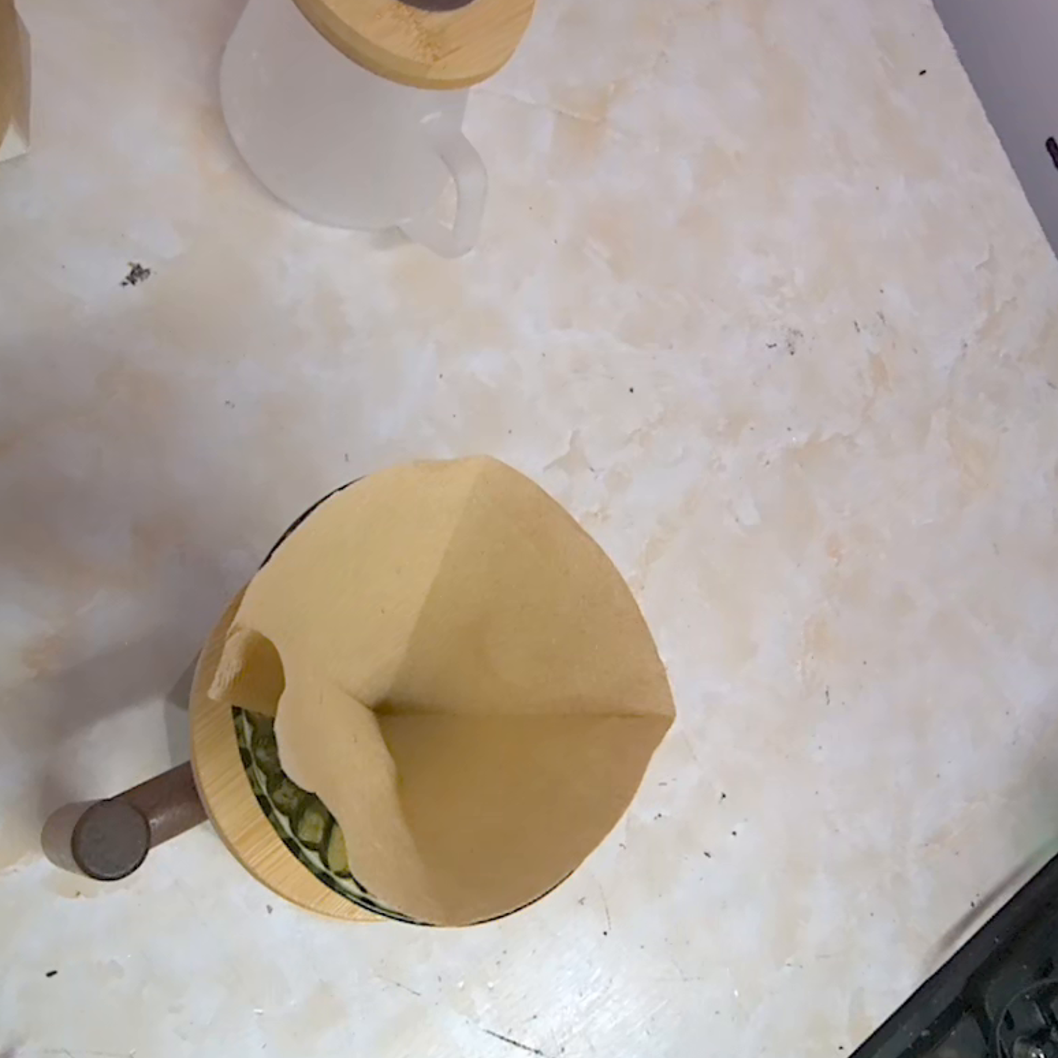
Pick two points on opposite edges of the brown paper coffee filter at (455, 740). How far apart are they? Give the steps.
True size ≈ 9.0 cm
Endpoints: (272, 556), (580, 865)
Apparent size = √((580 - 272)² + (865 - 556)²) = 436 px
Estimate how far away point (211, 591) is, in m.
0.347
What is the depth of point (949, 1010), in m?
0.443
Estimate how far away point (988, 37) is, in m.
0.661
